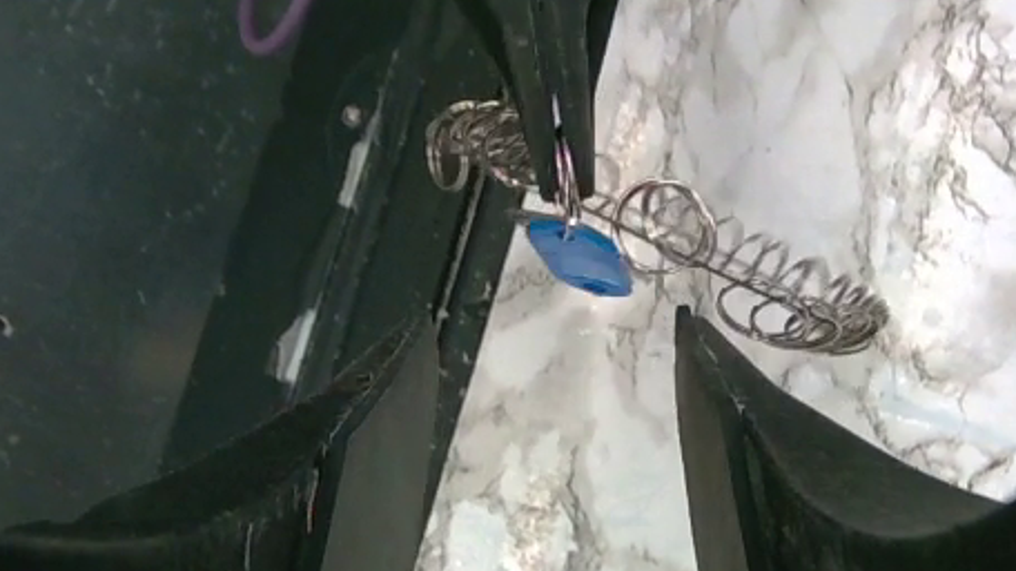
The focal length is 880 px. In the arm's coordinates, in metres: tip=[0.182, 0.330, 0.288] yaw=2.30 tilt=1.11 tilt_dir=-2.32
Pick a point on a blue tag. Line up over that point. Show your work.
Blue tag: pixel (580, 255)
Where the gripper would land: (688, 395)
Offset right in the image ≈ -0.008 m
Offset up in the image ≈ 0.027 m
Image right, in the arm's axes = (cos(yaw), sin(yaw)) = (cos(2.30), sin(2.30)) = (-0.666, 0.746)
Image up, in the arm's axes = (-sin(yaw), cos(yaw)) = (-0.746, -0.666)
Move = offset right × image right + offset up × image up = -0.008 × (-0.666, 0.746) + 0.027 × (-0.746, -0.666) = (-0.015, -0.024) m
New position = tip + move = (0.182, 0.330) + (-0.015, -0.024) = (0.167, 0.306) m
Distance to move = √((-0.015)² + (-0.024)²) = 0.028 m
Lined up already (within 0.02 m)? 0.028 ≥ 0.02, so no
